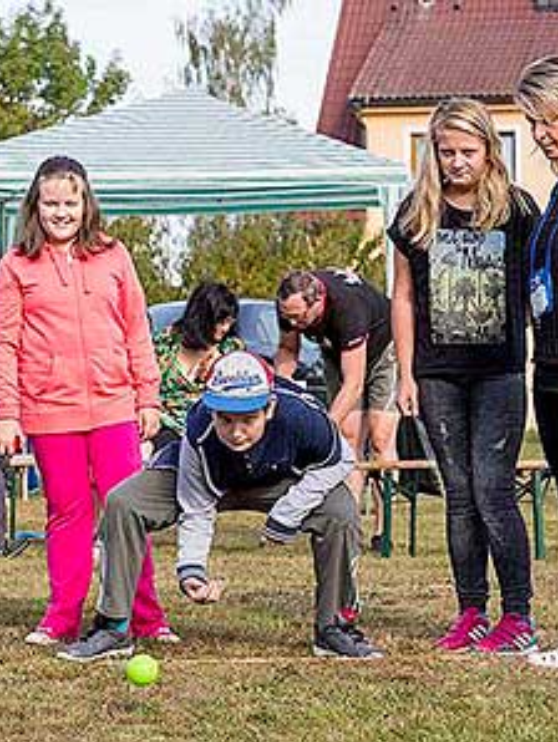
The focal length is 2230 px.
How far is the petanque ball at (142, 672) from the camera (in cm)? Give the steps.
Edge pixels: (123, 670), (160, 670)
Real span ≈ 11.3 cm
Apparent span = 160 - 123 = 37 px
Depth = focal length × real span / apparent span = 2230 × 11.3 / 37 = 681.1 cm
